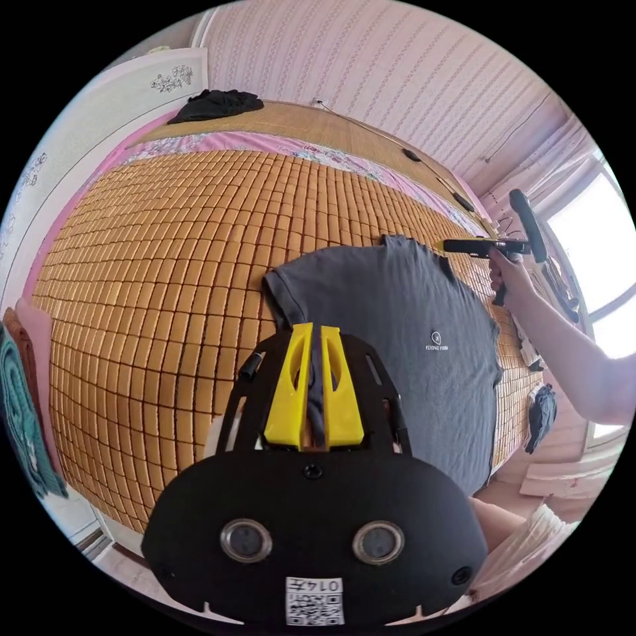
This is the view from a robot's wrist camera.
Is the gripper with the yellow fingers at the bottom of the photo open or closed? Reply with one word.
Closed

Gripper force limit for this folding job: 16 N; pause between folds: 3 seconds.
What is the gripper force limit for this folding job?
The gripper force limit is 16 N.

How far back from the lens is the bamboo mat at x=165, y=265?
The depth is 237 millimeters.

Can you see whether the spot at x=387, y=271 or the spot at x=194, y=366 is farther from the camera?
The spot at x=387, y=271 lies farther out.

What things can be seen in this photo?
A dark gray shirt on a tan tiled mat, a black gripper with yellow fingers, a hand holding another black device, a dark cloth bundle, patterned pink walls and a bright window.

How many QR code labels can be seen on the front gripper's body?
Just one

